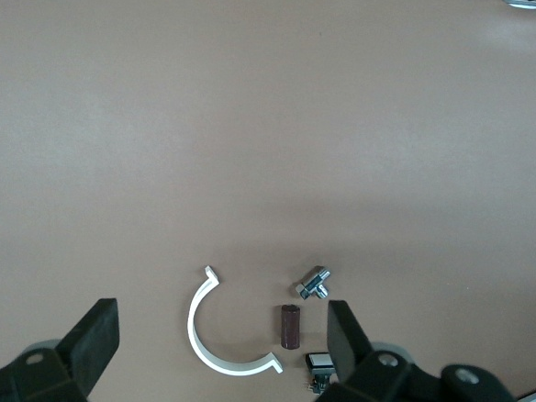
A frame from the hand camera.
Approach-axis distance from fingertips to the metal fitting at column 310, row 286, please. 37.7 cm along the approach axis.
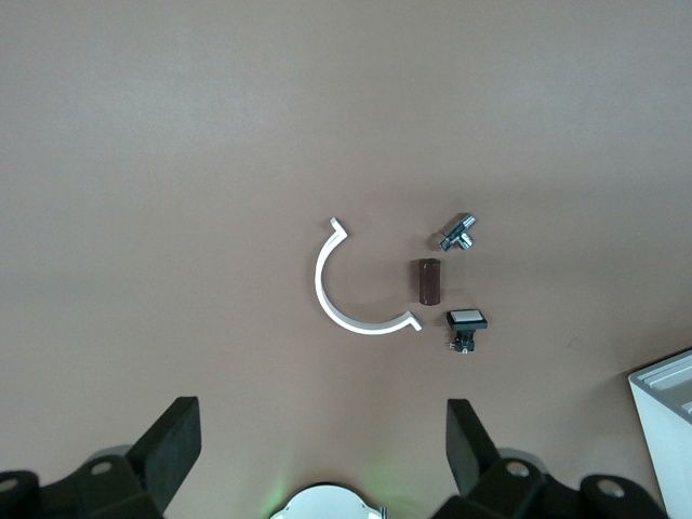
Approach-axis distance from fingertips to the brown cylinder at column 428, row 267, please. 41.0 cm along the approach axis.
